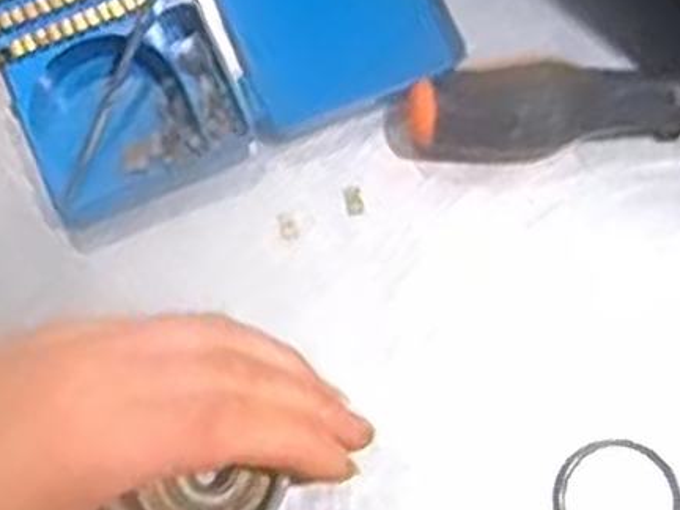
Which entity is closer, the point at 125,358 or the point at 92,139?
the point at 125,358

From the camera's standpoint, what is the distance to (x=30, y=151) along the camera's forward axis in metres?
0.41

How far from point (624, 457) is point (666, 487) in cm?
1.6

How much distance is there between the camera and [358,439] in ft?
1.24

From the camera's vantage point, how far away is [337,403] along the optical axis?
38.1 cm

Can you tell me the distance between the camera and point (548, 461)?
0.40 meters

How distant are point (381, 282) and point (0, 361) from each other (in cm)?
12.9

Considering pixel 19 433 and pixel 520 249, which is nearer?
pixel 19 433

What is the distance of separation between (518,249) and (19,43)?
0.18 meters

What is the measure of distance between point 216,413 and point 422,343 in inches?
3.62

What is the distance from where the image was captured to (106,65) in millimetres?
405

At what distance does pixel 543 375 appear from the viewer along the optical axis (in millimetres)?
408

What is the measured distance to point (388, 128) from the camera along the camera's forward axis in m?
0.42

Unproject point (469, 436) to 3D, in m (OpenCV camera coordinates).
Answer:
(0.043, 0.060, 0.401)

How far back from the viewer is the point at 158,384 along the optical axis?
35.1 cm

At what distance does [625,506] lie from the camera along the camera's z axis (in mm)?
396

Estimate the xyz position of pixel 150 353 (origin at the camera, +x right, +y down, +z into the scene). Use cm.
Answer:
(-5.7, 2.9, 36.0)

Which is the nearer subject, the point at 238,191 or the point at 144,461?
the point at 144,461

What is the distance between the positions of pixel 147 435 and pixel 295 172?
0.12 m

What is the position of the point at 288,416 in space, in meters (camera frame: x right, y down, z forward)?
(-0.015, 0.048, 0.356)

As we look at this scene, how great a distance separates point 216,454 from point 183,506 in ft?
0.15
